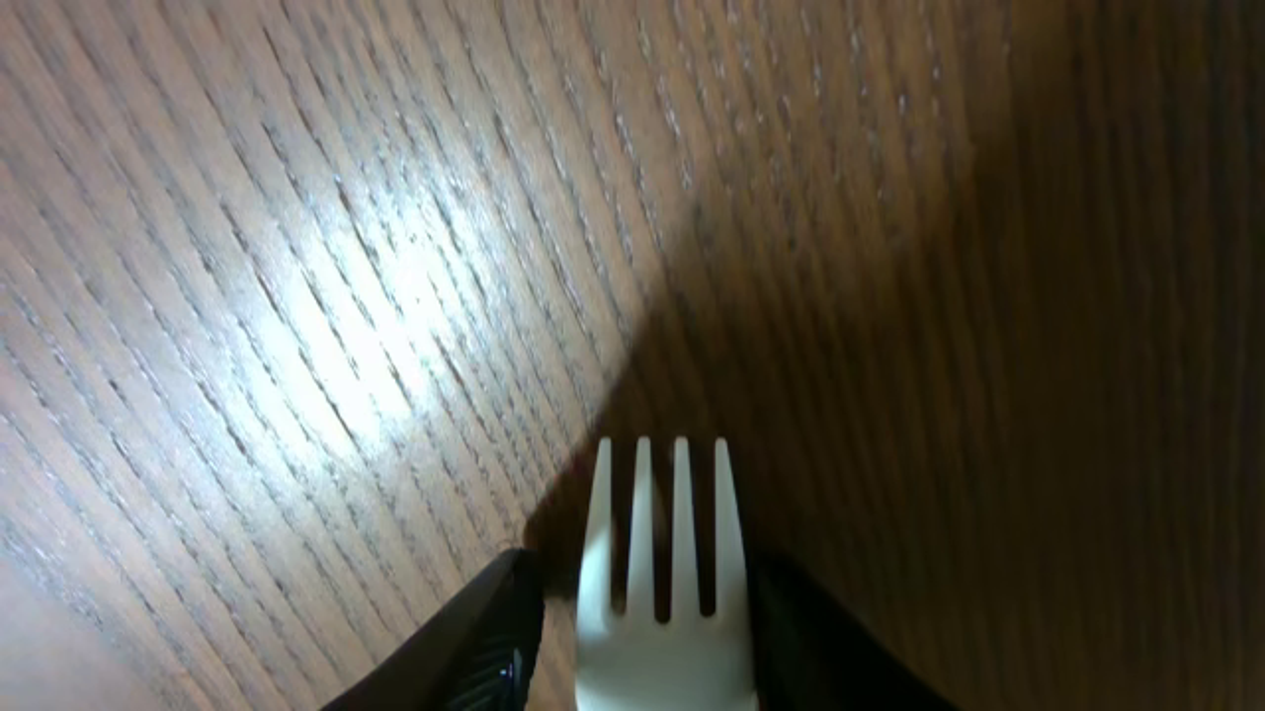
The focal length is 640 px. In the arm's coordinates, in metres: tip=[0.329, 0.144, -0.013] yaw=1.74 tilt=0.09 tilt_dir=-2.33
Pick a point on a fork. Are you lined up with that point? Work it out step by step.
Fork: pixel (653, 664)
Going straight down, the gripper lands at: (630, 583)
Gap right in the image: about 0.003 m
Gap up in the image: about 0.001 m
Image right, in the arm's axes = (cos(yaw), sin(yaw)) = (cos(1.74), sin(1.74)) = (-0.168, 0.986)
Image up, in the arm's axes = (-sin(yaw), cos(yaw)) = (-0.986, -0.168)
Move = gap right * image right + gap up * image up = 0.003 * (-0.168, 0.986) + 0.001 * (-0.986, -0.168) = (-0.001, 0.003) m
Target = tip + move = (0.329, 0.144) + (-0.001, 0.003) = (0.328, 0.147) m
Length of the move = sqrt((-0.001)^2 + 0.003^2) = 0.003 m
Lined up (within 0.02 m)? 0.003 < 0.02, so yes
